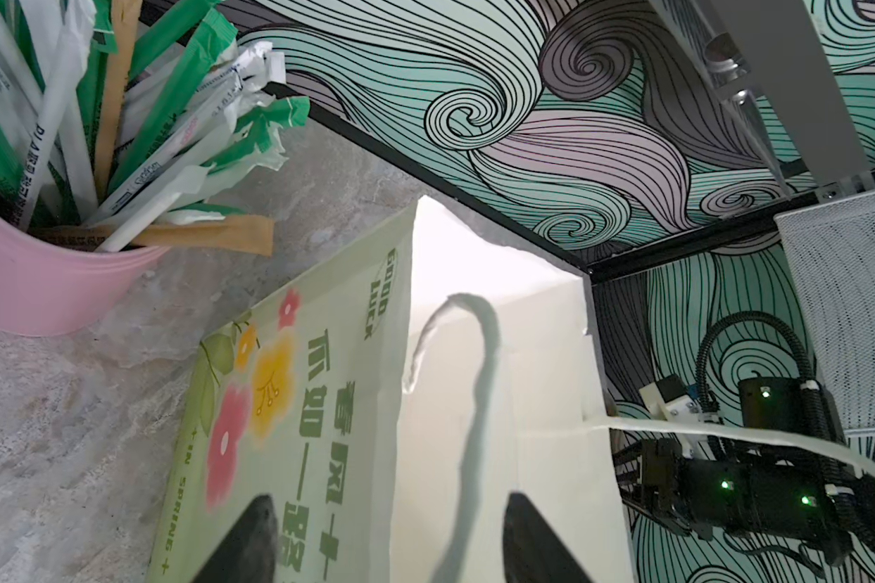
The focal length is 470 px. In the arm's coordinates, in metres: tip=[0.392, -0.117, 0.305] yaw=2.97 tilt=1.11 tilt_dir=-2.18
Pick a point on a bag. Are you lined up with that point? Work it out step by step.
Bag: pixel (303, 427)
Spot straight below the gripper: (84, 506)
Gap right in the image ≈ 0.041 m
Gap up in the image ≈ 0.027 m
Image right, in the arm's axes = (cos(yaw), sin(yaw)) = (cos(2.97), sin(2.97)) = (-0.985, 0.171)
Image up, in the arm's axes = (-sin(yaw), cos(yaw)) = (-0.171, -0.985)
Move = gap right × image right + gap up × image up = 0.041 × (-0.985, 0.171) + 0.027 × (-0.171, -0.985) = (-0.045, -0.020) m
Goal = tip + move = (0.392, -0.117) + (-0.045, -0.020) = (0.347, -0.137) m
Length of the move = √((-0.045)² + (-0.020)²) = 0.049 m
Lined up (within 0.02 m)? 0.049 ≥ 0.02, so no
